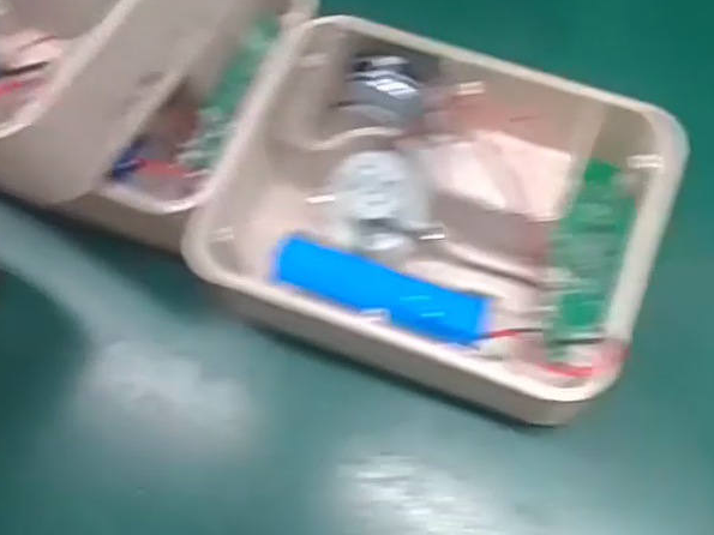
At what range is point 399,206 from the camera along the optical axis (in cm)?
25.2

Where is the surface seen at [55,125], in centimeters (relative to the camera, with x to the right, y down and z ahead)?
(-8.7, -4.1, 23.8)

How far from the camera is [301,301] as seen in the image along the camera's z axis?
239 millimetres

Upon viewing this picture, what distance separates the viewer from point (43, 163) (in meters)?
0.245

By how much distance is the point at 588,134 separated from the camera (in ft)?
0.838

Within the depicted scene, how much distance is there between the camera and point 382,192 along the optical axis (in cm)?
25.3

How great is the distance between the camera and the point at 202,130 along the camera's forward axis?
0.920 ft

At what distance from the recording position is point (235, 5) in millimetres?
292

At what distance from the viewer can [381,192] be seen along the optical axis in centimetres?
25.3
